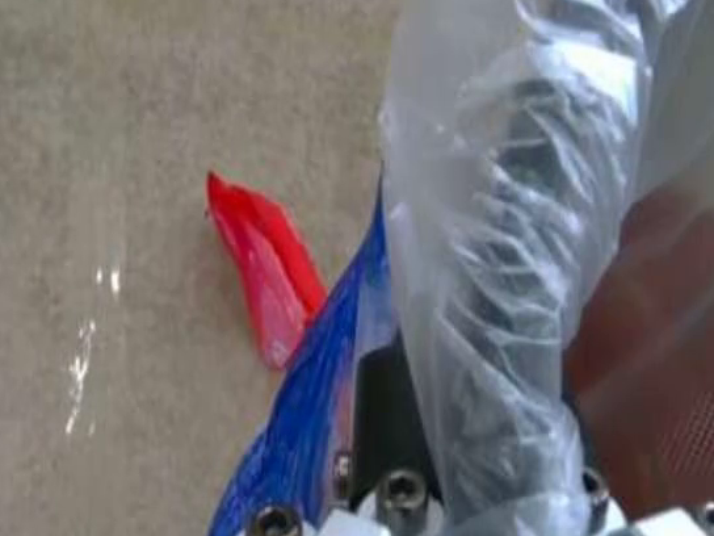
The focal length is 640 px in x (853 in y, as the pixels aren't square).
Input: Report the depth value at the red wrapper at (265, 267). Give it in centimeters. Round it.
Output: about 48 cm
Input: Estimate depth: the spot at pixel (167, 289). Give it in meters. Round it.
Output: about 0.50 m
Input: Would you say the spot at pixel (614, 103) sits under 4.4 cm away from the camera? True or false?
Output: false
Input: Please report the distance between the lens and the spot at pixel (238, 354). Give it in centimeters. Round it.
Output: about 49 cm
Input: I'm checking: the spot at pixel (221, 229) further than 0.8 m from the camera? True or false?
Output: false
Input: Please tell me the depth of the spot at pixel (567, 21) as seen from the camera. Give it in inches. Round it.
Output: about 4 in
